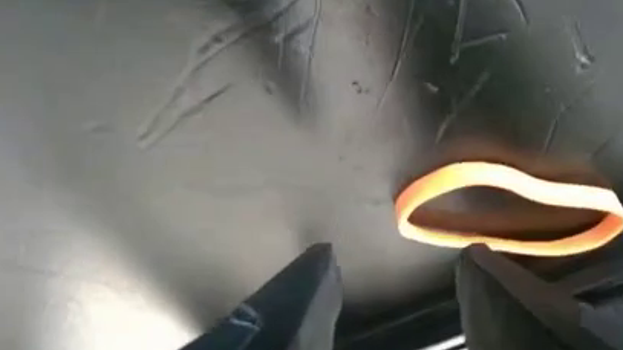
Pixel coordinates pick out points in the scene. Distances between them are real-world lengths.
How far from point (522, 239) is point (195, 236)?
106 millimetres

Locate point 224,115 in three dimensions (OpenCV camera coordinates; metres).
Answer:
(-0.019, -0.013, 0.114)

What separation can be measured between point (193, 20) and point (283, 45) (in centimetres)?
1.8

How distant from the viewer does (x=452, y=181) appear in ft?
0.433

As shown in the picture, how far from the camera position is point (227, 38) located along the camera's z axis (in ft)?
0.329

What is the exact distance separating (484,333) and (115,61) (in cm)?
8.7

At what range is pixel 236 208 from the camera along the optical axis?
0.465 feet

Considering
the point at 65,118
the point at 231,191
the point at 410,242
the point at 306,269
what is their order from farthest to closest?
1. the point at 410,242
2. the point at 231,191
3. the point at 65,118
4. the point at 306,269

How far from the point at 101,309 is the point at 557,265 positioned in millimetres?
158

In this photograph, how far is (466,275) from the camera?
9.6 centimetres

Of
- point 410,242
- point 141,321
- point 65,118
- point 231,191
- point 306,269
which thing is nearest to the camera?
point 306,269

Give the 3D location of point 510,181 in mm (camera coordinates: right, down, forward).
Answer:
(55, 2, 134)

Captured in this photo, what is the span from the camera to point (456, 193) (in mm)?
146

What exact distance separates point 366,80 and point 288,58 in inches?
0.71

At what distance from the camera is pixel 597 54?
10.9 centimetres

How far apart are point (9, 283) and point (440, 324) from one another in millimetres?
147

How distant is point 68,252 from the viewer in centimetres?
15.2

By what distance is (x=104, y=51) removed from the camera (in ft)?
0.331

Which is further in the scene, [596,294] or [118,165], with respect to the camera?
[596,294]

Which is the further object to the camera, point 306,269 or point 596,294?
point 596,294

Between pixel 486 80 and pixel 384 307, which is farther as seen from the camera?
pixel 384 307

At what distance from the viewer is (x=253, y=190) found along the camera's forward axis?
0.134 metres

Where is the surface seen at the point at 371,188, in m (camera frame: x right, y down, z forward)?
(0.017, 0.004, 0.137)
